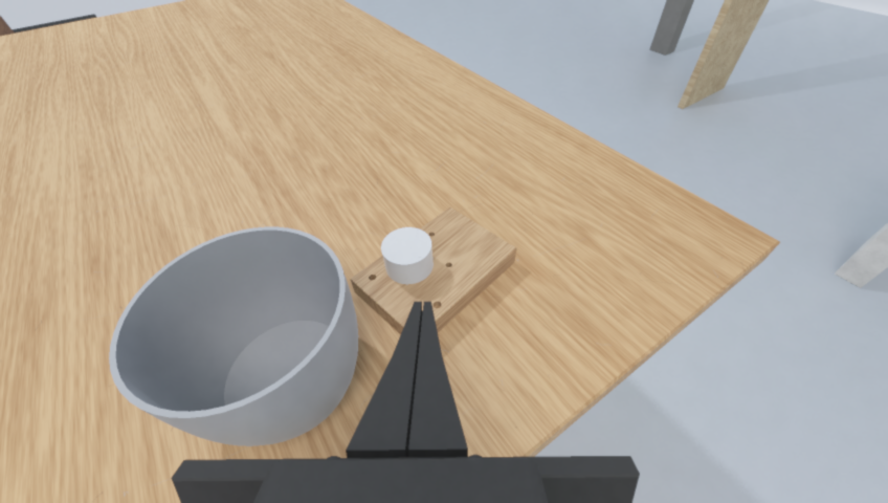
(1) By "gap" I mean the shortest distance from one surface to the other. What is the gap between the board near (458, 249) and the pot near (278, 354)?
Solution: 24 mm
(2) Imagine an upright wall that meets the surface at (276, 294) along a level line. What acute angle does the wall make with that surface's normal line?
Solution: 77 deg
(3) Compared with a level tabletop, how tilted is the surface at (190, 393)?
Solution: 78 deg
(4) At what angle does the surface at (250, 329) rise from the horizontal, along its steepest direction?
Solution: 69 deg
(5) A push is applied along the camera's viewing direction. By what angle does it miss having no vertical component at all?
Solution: 48 deg
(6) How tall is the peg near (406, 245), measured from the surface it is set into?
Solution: 25 mm
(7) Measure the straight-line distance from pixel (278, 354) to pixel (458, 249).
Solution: 168 mm
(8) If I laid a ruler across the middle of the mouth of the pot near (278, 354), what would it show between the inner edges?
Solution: 119 mm
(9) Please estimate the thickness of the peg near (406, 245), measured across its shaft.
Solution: 41 mm
